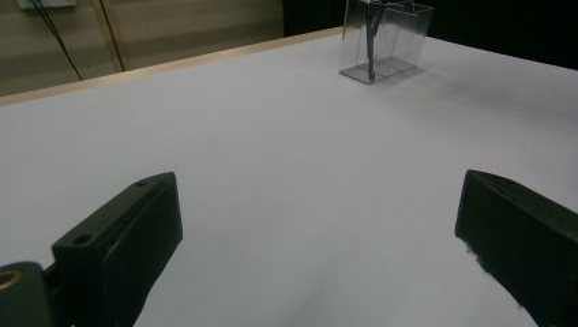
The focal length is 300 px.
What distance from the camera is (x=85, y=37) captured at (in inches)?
47.47

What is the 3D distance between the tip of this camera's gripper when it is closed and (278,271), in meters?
0.089

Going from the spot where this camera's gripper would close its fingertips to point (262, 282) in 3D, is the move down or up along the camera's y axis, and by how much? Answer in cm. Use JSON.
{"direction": "down", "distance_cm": 6.2}

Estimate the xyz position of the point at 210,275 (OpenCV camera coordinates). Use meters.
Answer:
(-0.047, 0.066, 0.175)

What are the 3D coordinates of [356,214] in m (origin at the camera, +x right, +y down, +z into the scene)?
(0.049, 0.037, 0.218)

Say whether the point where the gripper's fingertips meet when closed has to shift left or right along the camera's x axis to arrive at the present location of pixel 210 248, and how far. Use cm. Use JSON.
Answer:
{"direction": "left", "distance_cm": 6.0}

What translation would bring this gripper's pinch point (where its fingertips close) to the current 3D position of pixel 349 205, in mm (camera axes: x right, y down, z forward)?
(36, 24, 111)

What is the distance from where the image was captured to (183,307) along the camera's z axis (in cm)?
16.0

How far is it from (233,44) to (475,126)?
155.8 centimetres

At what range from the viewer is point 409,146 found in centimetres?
29.1

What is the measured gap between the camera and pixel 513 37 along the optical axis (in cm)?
78.1

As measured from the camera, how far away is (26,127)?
294 mm

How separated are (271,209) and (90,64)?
141.9cm

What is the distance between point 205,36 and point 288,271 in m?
1.592

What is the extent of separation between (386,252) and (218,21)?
1.621m

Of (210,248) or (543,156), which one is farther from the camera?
(543,156)

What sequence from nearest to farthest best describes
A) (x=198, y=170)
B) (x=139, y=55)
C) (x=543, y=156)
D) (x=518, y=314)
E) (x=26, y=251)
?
(x=518, y=314)
(x=26, y=251)
(x=198, y=170)
(x=543, y=156)
(x=139, y=55)

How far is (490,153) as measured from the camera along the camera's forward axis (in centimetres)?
28.6

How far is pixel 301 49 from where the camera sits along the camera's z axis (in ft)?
1.691

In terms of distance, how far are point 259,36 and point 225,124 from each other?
159.4 centimetres

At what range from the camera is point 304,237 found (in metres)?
0.199

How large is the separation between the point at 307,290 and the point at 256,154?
137 mm

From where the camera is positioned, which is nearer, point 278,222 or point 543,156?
point 278,222

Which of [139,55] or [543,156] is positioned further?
[139,55]

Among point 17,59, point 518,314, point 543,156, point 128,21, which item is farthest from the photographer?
point 128,21

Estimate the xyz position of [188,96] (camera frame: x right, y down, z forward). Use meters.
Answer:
(-0.123, -0.083, 0.360)

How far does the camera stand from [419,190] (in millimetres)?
240
